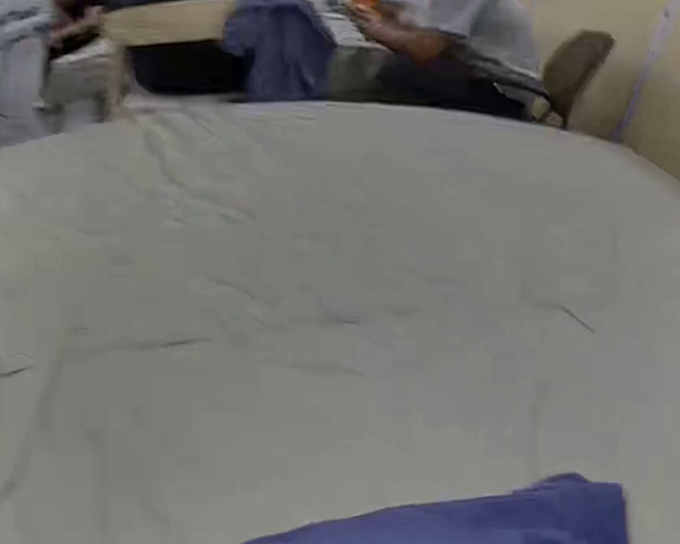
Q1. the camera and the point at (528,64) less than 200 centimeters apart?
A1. yes

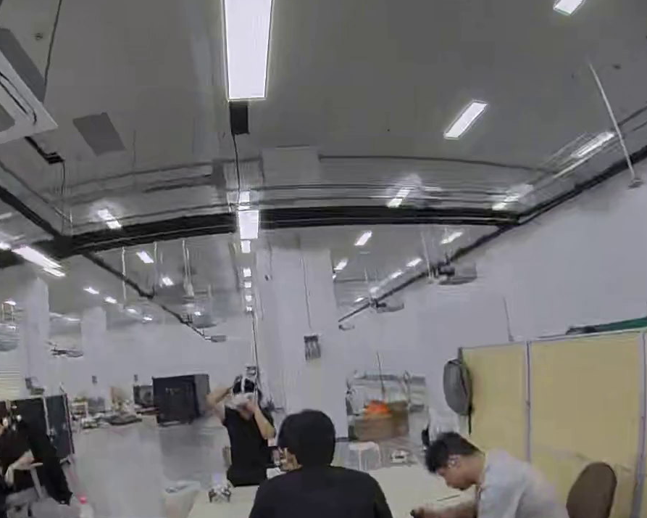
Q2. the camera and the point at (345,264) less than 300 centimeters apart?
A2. no

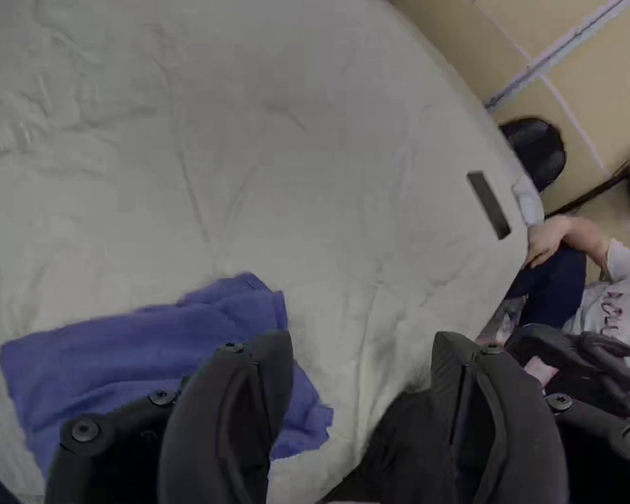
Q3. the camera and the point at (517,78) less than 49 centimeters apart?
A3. no

